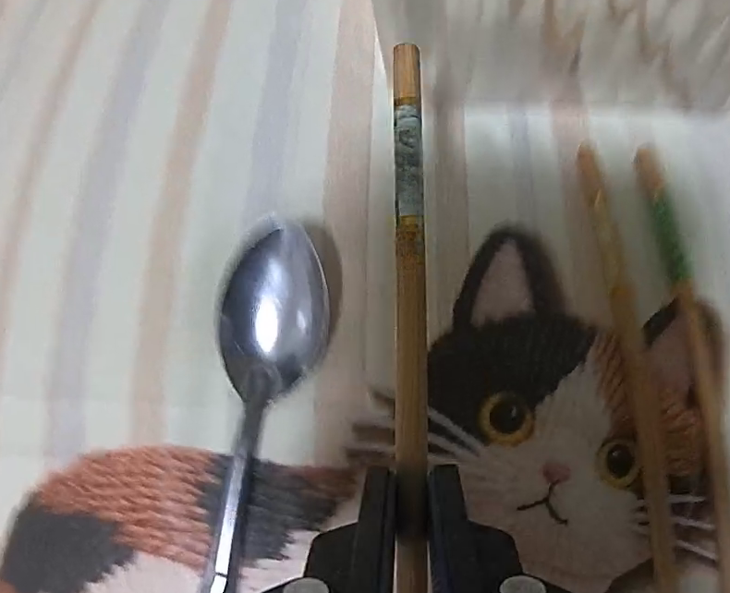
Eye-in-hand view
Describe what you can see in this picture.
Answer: A black gripper is closed around a wooden stick that looks like a chopstick, above a striped cloth with a calico cat design. A shiny metal spoon lies to the left, and two more wooden sticks are on the right. Part of a pale, see-through object is visible at the top right.
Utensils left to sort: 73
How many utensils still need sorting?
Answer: 73 utensils
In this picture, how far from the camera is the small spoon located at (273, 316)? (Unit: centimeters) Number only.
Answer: 17.1
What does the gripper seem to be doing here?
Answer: Picking up or moving a chopstick
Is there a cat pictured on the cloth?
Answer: Yes, the cloth has a cat on it.
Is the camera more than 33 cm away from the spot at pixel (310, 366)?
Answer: No
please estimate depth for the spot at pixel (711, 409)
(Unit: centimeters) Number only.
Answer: 16.0
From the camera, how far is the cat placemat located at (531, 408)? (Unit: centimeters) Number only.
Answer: 16.8
